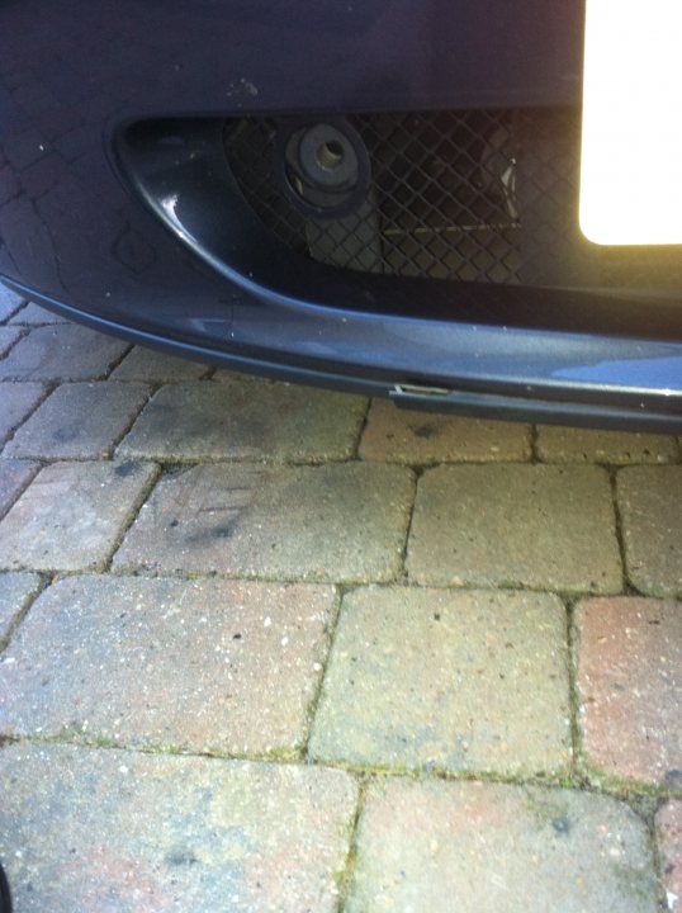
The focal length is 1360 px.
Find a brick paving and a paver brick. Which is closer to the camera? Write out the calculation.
Brick paving: at (246, 424), depth ≈ 123.0 cm
Paver brick: at (274, 521), depth ≈ 110.9 cm
Comparison: 110.9 < 123.0
Closer to the camera: paver brick
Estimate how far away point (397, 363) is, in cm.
93.1
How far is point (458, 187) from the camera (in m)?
0.946
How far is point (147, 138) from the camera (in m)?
0.931
